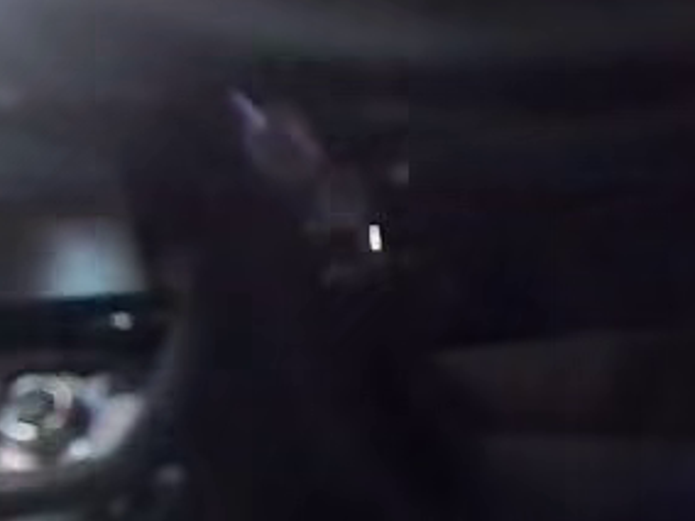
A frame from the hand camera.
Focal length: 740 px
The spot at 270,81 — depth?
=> 2.1 inches
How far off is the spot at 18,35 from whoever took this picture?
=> 2.0 inches
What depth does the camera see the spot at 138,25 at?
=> 1.9 inches
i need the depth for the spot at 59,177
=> 2.1 inches
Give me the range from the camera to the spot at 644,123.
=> 2.0 inches
